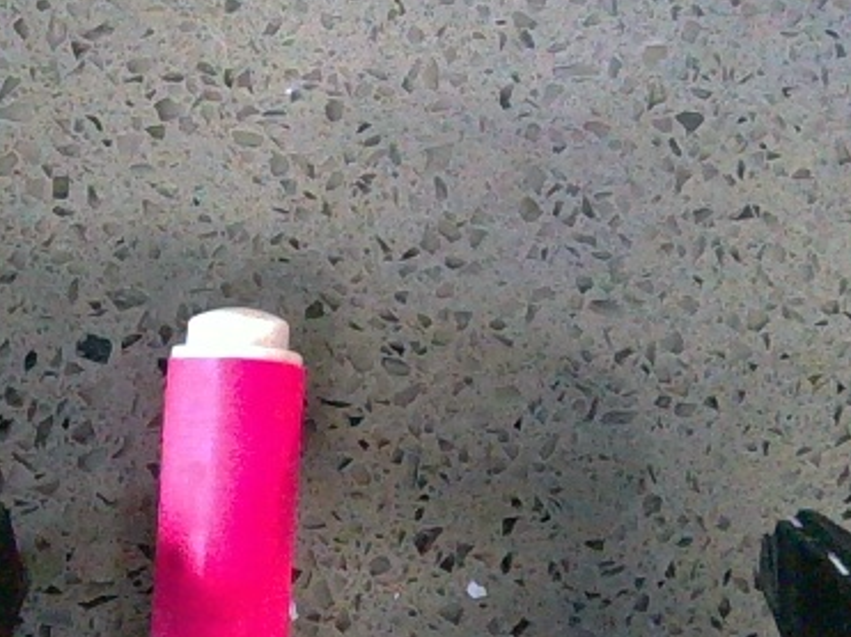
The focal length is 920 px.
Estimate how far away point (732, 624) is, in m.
0.12
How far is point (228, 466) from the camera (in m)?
0.10
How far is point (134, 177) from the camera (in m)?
0.11
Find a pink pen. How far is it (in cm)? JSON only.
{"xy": [235, 381], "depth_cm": 9.6}
